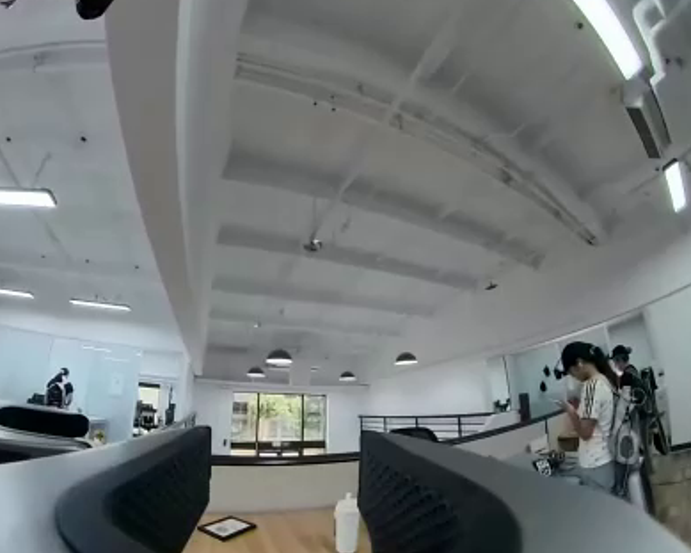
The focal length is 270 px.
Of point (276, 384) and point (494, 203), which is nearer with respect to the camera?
point (494, 203)

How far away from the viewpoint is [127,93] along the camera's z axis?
2.019ft

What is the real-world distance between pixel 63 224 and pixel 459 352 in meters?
8.542

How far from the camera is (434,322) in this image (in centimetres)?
730.3

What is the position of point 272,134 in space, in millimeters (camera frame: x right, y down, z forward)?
(-665, -1431, 2454)

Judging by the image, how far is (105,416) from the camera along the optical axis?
3511 mm

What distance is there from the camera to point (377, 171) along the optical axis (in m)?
3.111

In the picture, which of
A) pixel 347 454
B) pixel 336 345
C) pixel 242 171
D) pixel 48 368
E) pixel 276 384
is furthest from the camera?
pixel 336 345

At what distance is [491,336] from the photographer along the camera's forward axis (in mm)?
5903

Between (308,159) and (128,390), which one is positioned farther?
(128,390)

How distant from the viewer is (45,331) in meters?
3.393

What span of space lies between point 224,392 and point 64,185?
5.750m

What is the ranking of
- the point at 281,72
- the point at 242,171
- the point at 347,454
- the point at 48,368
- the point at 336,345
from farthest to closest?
the point at 336,345
the point at 48,368
the point at 242,171
the point at 281,72
the point at 347,454

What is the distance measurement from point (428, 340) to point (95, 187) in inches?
309.79

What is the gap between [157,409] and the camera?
14.202 ft

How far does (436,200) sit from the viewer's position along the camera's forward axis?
3650 mm

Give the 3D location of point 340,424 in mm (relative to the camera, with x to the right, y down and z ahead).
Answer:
(-11, 4131, 6921)

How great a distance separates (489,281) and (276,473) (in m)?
6.333

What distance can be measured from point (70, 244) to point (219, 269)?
285.0cm

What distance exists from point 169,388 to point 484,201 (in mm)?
6734

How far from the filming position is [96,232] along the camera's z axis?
10.021 ft

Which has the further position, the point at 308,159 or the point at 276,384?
the point at 276,384

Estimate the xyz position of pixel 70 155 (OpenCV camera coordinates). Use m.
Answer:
(-2.946, -1.496, 1.883)
